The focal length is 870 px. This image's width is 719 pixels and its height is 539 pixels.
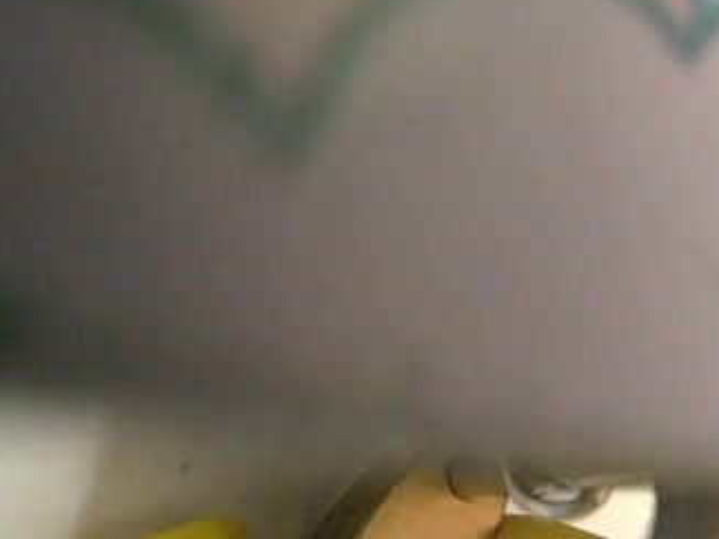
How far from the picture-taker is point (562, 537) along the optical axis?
85 millimetres

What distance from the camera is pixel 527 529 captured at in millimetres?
87

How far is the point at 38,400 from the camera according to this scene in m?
0.087

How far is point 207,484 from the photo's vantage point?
0.327 ft

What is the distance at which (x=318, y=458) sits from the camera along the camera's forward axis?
0.358 feet

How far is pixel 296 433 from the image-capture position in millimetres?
107

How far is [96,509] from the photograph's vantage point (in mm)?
91
